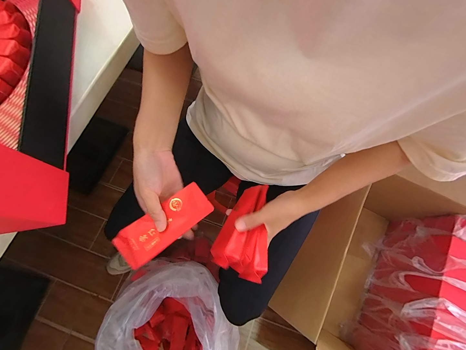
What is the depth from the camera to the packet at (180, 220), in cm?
30.2
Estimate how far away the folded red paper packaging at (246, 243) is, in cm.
33.9
